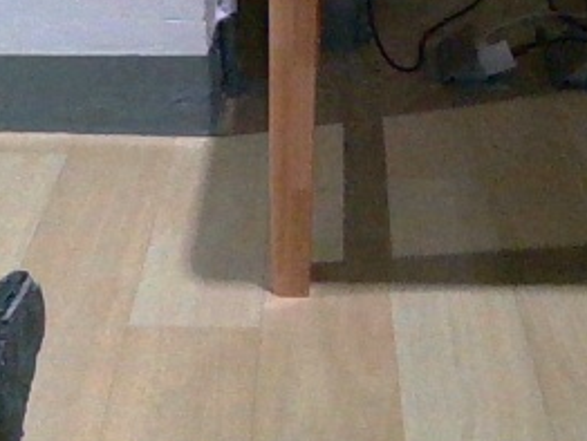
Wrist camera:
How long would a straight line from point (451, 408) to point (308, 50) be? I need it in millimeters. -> 322 millimeters.
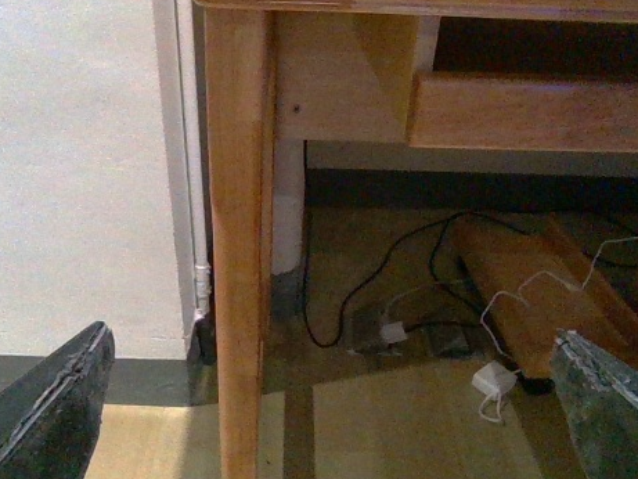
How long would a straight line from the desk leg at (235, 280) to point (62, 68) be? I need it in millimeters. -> 394 millimeters.
